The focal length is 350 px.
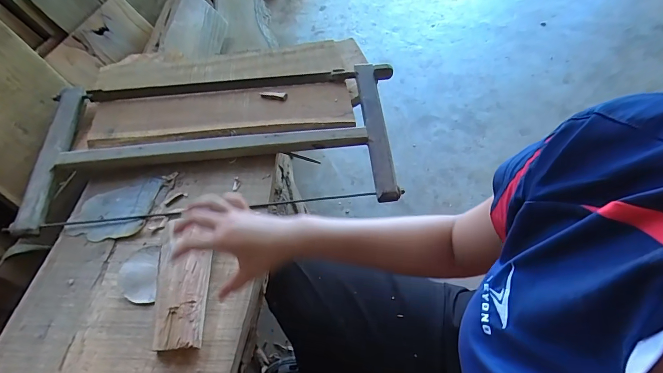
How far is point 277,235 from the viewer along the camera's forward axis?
1.366ft

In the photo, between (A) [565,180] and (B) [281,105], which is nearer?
(A) [565,180]

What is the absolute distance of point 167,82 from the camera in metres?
0.697

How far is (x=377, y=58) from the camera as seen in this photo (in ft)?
4.148

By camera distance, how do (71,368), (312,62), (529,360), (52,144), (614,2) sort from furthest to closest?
(614,2), (312,62), (52,144), (71,368), (529,360)

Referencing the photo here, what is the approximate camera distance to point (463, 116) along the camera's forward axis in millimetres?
1075

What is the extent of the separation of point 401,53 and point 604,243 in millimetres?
1220

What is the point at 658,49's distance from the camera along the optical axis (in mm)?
1138

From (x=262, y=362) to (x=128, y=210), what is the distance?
0.400 metres

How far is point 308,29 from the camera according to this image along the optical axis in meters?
1.369

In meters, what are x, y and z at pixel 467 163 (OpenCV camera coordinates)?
(0.383, -0.066, 0.980)

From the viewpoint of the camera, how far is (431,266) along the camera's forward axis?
43.5 cm

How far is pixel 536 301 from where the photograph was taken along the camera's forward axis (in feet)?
0.751

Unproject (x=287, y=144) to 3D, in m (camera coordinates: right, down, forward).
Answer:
(-0.074, -0.072, 0.609)

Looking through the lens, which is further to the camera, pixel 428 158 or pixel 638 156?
pixel 428 158

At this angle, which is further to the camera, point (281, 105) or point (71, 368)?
point (281, 105)

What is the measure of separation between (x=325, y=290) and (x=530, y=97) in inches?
37.07

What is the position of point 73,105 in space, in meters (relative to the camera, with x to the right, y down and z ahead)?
(-0.459, -0.145, 0.657)

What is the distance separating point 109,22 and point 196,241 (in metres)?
0.714

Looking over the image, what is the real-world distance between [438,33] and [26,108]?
4.170 feet

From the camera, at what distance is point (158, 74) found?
2.352 ft

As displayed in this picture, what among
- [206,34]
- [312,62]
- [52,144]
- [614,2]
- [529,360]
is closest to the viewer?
[529,360]

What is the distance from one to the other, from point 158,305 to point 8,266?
0.323 meters
